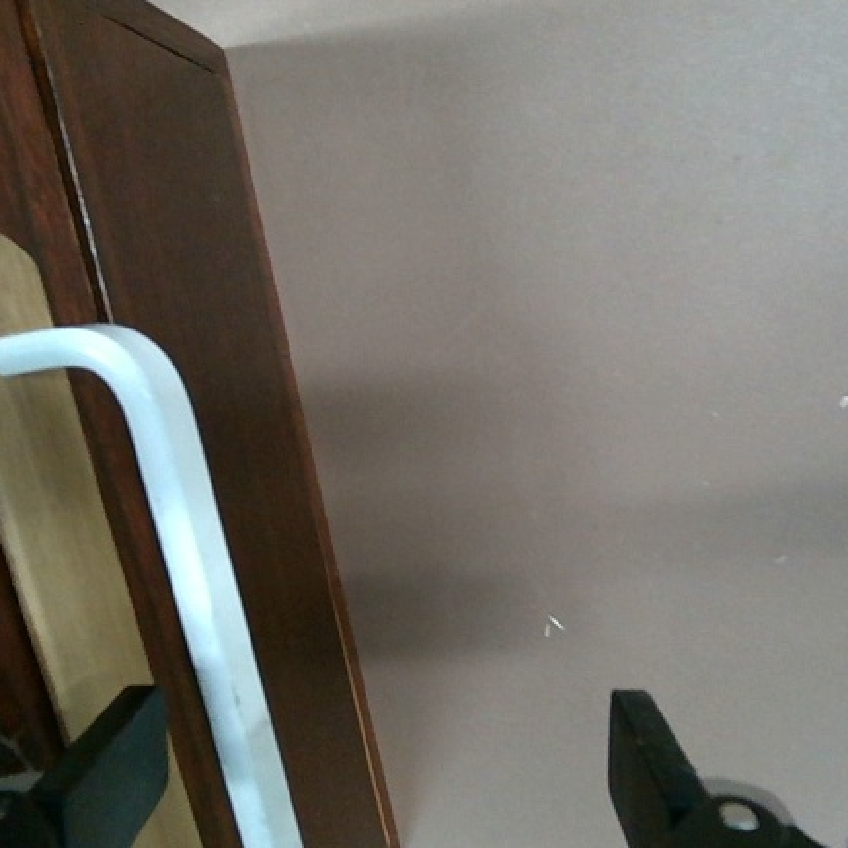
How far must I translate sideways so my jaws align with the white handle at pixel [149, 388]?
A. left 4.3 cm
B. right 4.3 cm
A.
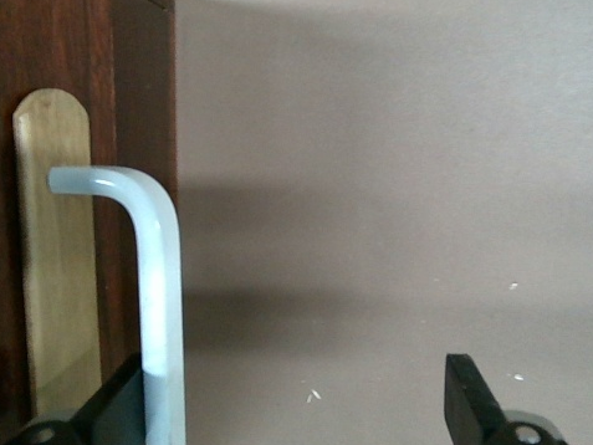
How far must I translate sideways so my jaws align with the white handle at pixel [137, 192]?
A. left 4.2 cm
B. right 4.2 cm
A.
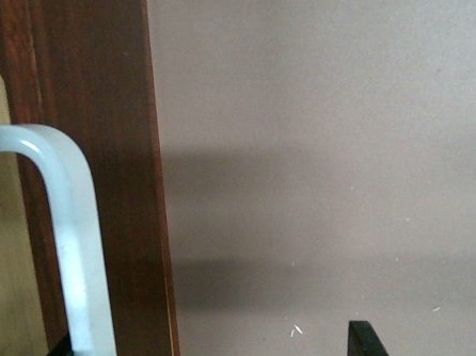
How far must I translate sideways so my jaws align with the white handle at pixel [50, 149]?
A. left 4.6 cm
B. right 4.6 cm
A.
